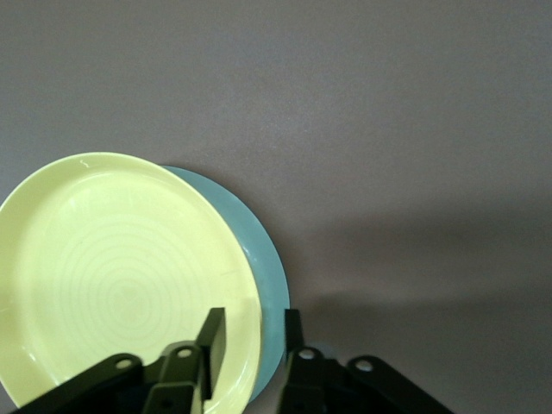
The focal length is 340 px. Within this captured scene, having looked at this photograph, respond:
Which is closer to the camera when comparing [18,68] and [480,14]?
[480,14]

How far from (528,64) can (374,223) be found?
0.12 metres

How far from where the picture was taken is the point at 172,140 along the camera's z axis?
22.4 cm

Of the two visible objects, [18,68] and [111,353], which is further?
[18,68]

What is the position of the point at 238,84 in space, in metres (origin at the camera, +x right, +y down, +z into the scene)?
(-0.025, -0.079, 0.212)

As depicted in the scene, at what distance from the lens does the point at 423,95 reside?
0.19 metres

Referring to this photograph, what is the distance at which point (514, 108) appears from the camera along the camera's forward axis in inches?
6.98

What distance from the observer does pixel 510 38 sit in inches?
6.92

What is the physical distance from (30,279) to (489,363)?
29.7 centimetres

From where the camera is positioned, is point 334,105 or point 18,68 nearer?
point 334,105

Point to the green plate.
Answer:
[268, 276]

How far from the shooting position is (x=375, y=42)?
191 millimetres

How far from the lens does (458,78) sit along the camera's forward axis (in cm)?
18.3

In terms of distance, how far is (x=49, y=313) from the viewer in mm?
230

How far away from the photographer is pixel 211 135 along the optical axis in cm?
21.8

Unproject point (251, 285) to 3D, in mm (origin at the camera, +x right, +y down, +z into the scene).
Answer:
(-15, 42, 185)

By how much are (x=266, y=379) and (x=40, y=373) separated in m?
0.16

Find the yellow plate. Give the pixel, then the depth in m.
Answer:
(121, 276), 0.219 m

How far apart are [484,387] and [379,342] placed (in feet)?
0.20
